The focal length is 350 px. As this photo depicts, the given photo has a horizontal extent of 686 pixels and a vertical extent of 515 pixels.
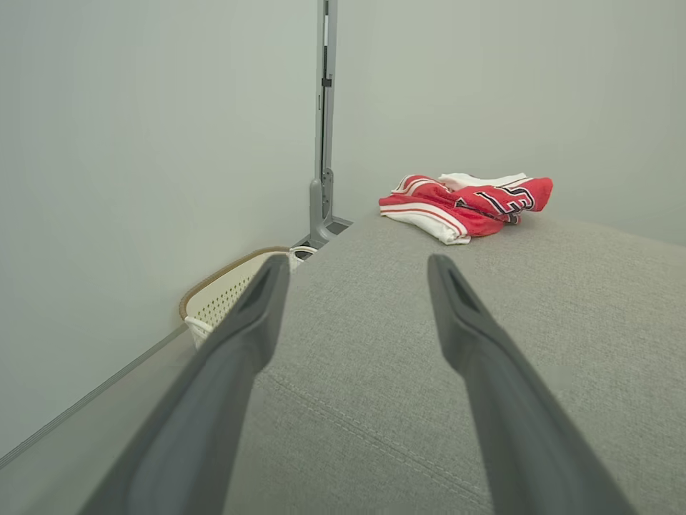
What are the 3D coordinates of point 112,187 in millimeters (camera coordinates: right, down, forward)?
(-337, -102, 499)

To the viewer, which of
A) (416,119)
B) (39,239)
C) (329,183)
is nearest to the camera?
(39,239)

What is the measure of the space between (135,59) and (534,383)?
60.1 centimetres

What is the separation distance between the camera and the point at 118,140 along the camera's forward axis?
1.601 ft

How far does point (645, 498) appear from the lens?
0.22 meters

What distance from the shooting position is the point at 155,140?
534mm

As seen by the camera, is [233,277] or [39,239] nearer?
[39,239]

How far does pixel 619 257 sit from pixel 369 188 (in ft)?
2.34

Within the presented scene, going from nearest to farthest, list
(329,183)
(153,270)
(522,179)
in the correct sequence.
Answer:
(522,179)
(153,270)
(329,183)

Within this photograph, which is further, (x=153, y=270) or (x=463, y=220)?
(x=153, y=270)

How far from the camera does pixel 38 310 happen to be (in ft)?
1.51

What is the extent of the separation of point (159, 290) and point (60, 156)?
0.27 metres

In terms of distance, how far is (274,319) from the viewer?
0.294 ft

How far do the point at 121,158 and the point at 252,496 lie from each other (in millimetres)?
473

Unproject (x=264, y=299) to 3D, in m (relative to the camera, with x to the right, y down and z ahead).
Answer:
(-0.019, 0.010, 0.086)

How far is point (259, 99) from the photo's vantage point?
0.70 m

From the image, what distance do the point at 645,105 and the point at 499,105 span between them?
27.8cm

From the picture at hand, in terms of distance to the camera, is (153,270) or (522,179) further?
(153,270)

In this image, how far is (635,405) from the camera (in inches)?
10.38

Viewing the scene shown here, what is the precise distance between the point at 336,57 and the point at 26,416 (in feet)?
3.26

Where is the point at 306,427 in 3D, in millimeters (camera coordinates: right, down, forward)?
(-30, 140, 289)

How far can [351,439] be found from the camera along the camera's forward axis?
0.898 feet

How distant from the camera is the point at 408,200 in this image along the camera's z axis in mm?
515
